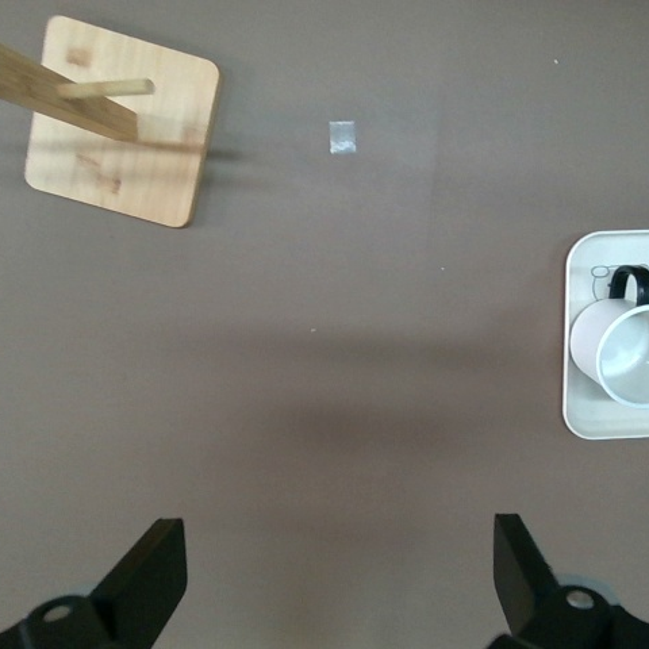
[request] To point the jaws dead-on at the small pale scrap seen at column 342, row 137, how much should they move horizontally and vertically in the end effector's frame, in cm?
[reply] Shift 2.2 centimetres to the left and 21.8 centimetres up.
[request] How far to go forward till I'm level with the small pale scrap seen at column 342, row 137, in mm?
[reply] Roughly 361 millimetres.
